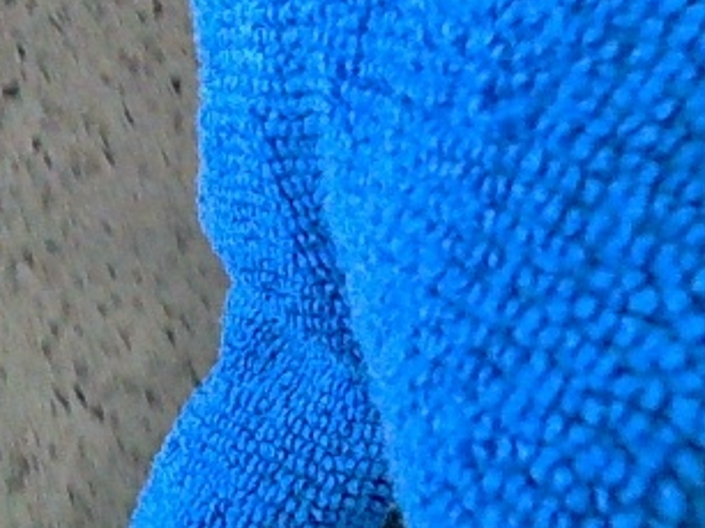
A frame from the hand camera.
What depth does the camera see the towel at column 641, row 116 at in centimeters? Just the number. 5.7
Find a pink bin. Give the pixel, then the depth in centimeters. No pink bin in view
